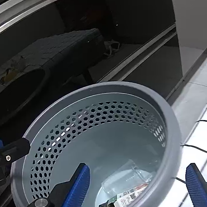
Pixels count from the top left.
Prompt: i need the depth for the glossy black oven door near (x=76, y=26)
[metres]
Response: 0.403 metres

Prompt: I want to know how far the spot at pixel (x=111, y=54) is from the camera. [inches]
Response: 19.7 inches

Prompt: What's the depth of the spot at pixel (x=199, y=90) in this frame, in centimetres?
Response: 86.5 centimetres

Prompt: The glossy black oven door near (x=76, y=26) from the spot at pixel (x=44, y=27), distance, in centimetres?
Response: 8.2 centimetres

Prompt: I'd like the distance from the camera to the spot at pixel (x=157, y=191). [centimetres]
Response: 15.7 centimetres

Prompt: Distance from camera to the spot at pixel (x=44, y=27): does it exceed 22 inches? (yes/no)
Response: no

